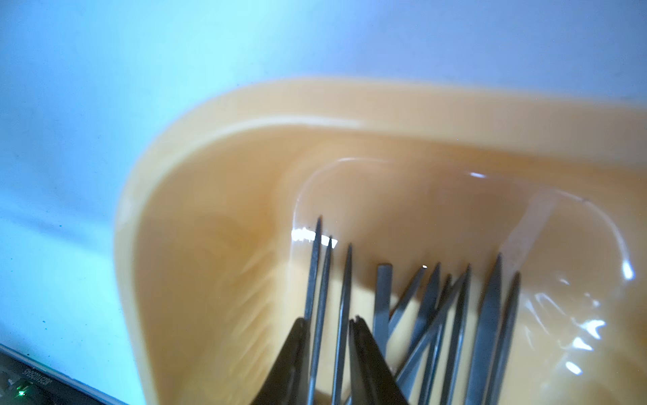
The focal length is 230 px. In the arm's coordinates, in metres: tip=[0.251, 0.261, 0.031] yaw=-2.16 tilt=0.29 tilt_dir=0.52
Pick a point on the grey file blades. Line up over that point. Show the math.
Grey file blades: pixel (381, 298)
Where the gripper would land: (336, 295)
Offset right in the image ≈ 0.022 m
Offset up in the image ≈ 0.004 m
Image right, in the arm's axes = (cos(yaw), sin(yaw)) = (cos(-2.16), sin(-2.16)) = (-0.556, -0.831)
Image up, in the arm's axes = (-sin(yaw), cos(yaw)) = (0.831, -0.556)
Move = offset right × image right + offset up × image up = 0.022 × (-0.556, -0.831) + 0.004 × (0.831, -0.556) = (-0.009, -0.021) m
New position = tip + move = (0.251, 0.261) + (-0.009, -0.021) = (0.242, 0.240) m
Distance to move = √((-0.009)² + (-0.021)²) = 0.023 m
Lined up to begin with (within 0.02 m)? 0.023 ≥ 0.02, so no
